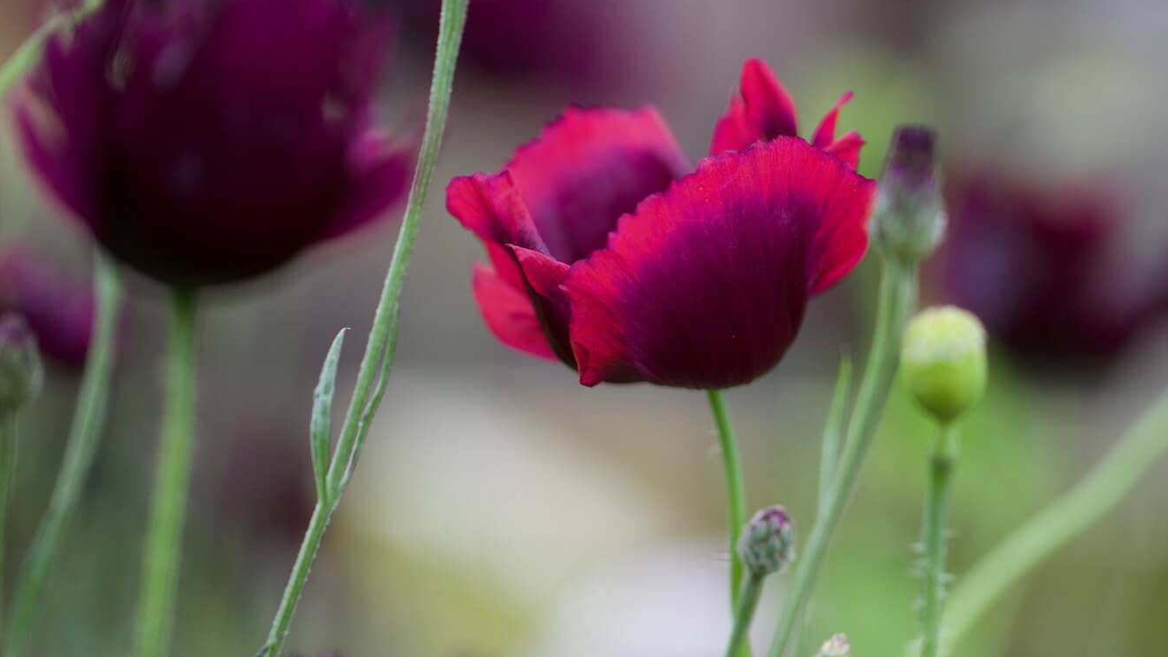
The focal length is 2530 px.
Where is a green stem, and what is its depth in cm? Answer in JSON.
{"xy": [359, 397], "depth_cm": 39.5}
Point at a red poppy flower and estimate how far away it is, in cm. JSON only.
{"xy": [663, 243], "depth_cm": 43.1}
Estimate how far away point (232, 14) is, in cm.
53.4
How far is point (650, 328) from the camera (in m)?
0.436
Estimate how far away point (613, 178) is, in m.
0.497
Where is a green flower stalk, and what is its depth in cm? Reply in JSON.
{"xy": [943, 402], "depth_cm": 42.4}
